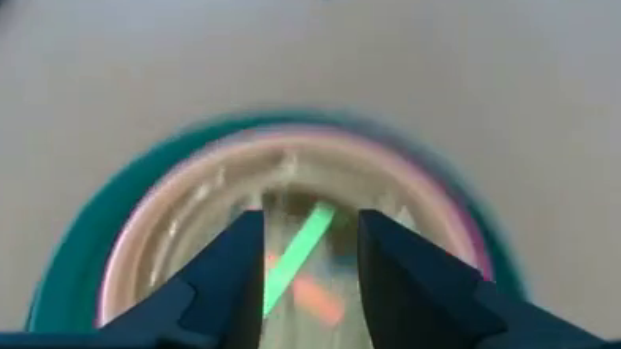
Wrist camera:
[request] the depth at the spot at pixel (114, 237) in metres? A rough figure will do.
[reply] About 0.28 m.
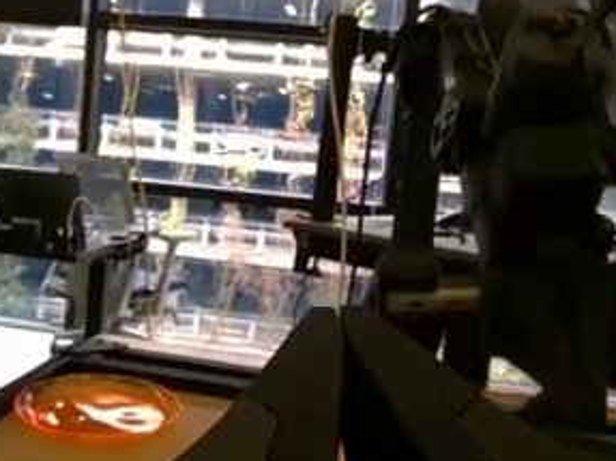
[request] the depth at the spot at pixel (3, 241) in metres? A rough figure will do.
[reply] About 1.98 m.
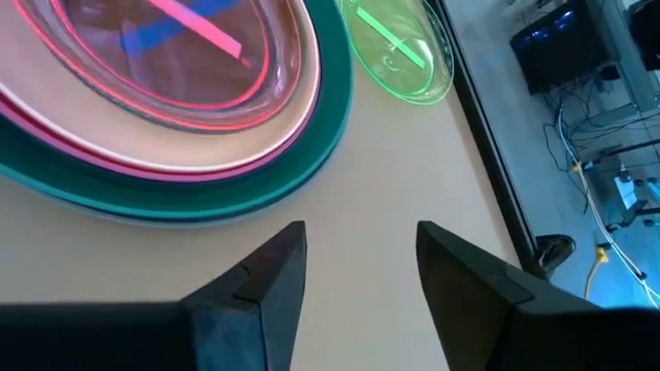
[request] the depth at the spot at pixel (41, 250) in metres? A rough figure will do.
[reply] About 0.17 m.
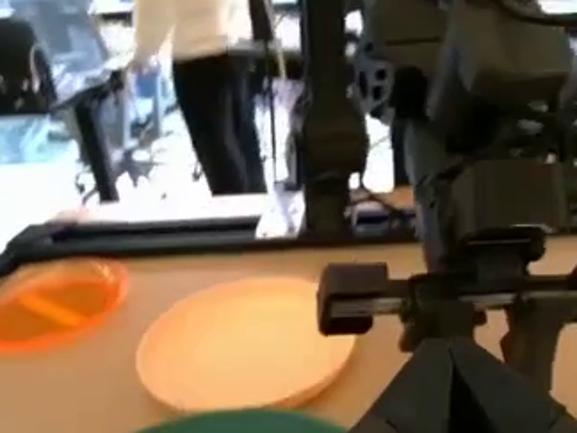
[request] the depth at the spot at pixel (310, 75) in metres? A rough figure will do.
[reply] About 0.59 m.
